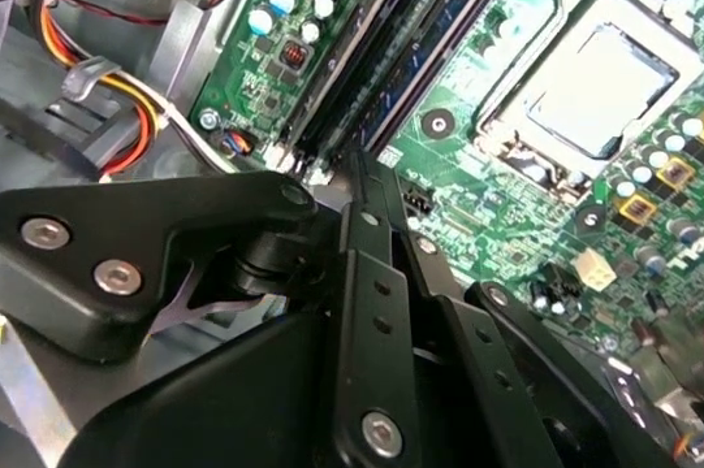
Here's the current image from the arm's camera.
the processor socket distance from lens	16.9 cm
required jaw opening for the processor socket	5.1 cm
